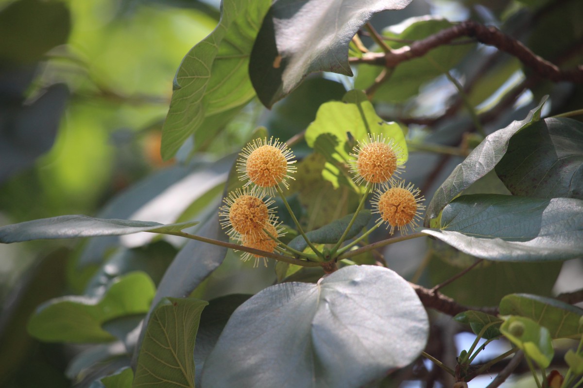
<question>Give the depth of the large green leaf at pixel (x=477, y=165) relative to the camera. I need it in metres. Round it. Number only.</question>
<answer>0.31</answer>
<question>How far are the green stem at pixel (x=245, y=249) and the spiky flower ball at pixel (x=266, y=164) from each other (metres)? Round it. Number only.</question>
<answer>0.04</answer>
